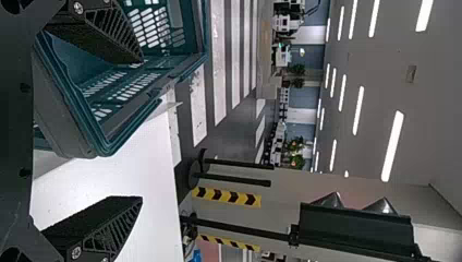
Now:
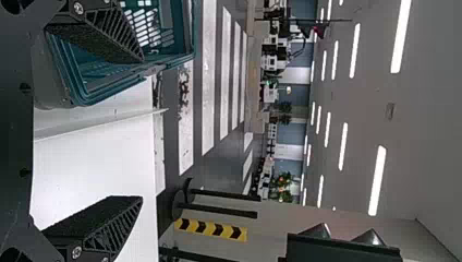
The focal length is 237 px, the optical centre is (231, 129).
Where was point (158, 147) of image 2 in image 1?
[172, 122]
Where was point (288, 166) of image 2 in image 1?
[300, 130]
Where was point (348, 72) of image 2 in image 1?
[367, 31]
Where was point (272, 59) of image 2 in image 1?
[285, 19]
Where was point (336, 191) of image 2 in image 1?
[349, 155]
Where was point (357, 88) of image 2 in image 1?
[377, 49]
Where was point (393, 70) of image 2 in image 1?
[419, 28]
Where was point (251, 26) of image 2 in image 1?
out of view
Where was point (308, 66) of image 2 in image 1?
[324, 24]
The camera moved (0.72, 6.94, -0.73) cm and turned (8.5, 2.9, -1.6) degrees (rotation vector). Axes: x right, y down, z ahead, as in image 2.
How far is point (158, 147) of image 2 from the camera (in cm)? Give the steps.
In image 1: (172, 122)
Lens distortion: small
With the camera's turn undone = (172, 122) rotated by (-8.5, -2.9, 1.6) degrees = (158, 156)
Shift in y = 156 − 147 = 9 px, too small to triangulate
Depth ≈ 213.7 cm
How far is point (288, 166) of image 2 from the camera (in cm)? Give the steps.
In image 1: (300, 130)
Lens distortion: small
With the camera's turn undone = (300, 130) rotated by (-8.5, -2.9, 1.6) degrees = (287, 167)
Shift in x = 287 − 288 = -1 px, too small to triangulate
Depth ≈ 1363.6 cm
